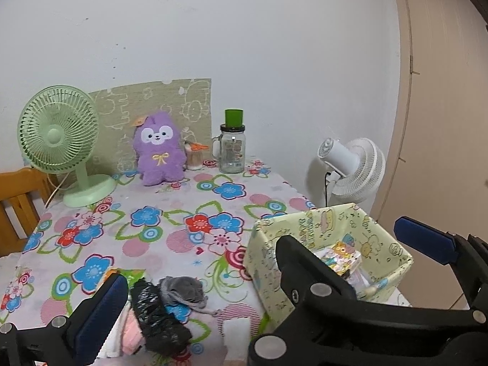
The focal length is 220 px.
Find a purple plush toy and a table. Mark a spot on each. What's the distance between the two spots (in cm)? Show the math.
Purple plush toy: at (160, 150), depth ~ 56.5 cm
Table: at (151, 234), depth ~ 41.5 cm
Difference across the image ~ 21.1 cm
Depth difference = 56.5 - 41.5 = 15.0 cm
Total distance = sqrt(difference across the image**2 + depth difference**2) = sqrt(21.1**2 + 15.0**2) = 25.9 cm
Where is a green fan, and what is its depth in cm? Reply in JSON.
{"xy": [60, 134], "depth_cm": 36.2}
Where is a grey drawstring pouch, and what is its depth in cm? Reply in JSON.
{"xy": [185, 290], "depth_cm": 25.8}
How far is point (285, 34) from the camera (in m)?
0.560
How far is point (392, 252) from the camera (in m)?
0.241
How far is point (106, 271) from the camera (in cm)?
33.2
